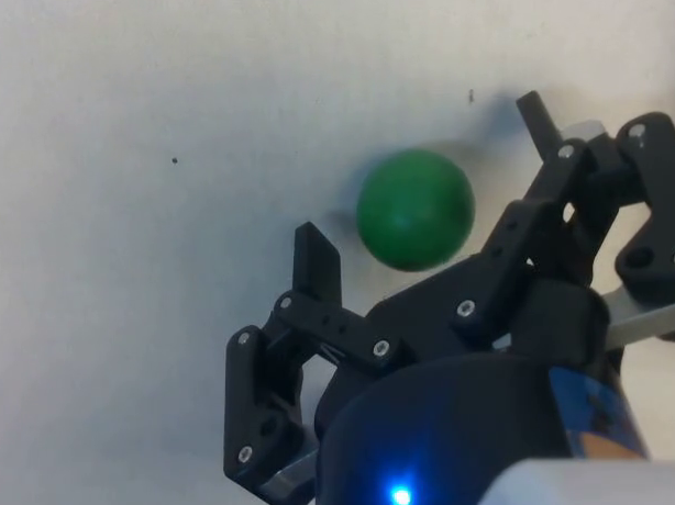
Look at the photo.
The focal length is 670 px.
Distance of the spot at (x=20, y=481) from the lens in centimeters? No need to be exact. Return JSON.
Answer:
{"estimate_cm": 40}
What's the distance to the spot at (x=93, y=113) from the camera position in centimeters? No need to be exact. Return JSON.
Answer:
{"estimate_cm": 25}
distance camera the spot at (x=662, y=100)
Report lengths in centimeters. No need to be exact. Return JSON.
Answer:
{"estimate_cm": 24}
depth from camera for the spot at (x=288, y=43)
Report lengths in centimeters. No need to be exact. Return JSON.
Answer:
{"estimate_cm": 23}
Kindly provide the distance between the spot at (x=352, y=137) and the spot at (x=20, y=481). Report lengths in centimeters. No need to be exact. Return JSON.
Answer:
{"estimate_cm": 30}
